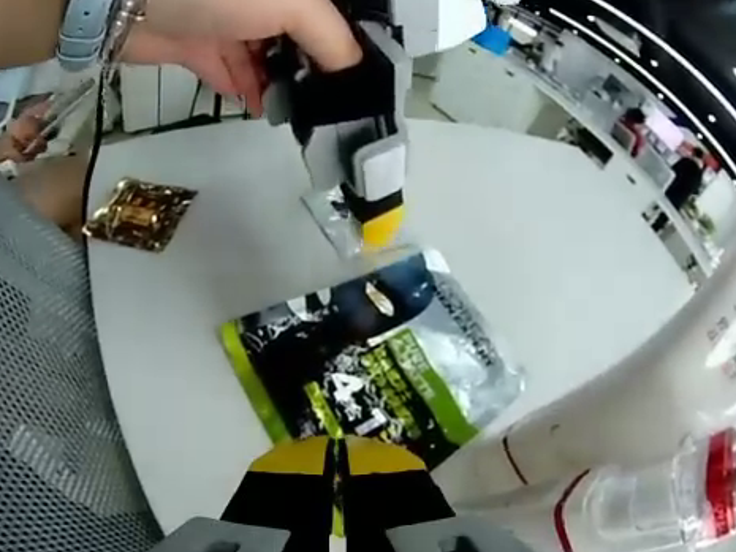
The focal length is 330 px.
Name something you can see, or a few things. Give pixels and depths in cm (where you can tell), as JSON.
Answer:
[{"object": "white tube", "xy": [684, 361]}, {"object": "green sachet", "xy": [375, 369], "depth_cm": 17.0}, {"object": "gold sachet", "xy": [141, 211], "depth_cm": 18.2}, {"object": "small sachet", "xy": [333, 214], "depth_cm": 23.8}]

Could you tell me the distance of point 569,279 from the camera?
0.308 m

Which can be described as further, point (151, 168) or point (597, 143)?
point (597, 143)

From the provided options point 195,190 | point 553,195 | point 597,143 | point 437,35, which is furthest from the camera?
point 597,143

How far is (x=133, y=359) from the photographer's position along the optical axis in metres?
0.130

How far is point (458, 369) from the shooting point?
0.187 meters

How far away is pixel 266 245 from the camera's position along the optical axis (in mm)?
201

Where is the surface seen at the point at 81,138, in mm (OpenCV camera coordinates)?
(-1345, -696, 1061)

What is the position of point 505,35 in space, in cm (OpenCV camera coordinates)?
(117.9, -198.3, 206.2)

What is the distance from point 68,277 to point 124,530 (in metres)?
0.140

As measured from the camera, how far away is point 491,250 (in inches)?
11.05

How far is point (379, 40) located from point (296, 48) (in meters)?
0.042

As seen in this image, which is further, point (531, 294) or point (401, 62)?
point (531, 294)

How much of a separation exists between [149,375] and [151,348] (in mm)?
14

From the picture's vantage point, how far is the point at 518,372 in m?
0.203

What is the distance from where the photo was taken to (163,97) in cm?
121.3

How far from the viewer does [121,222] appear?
0.563 feet

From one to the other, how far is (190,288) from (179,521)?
12.1 centimetres
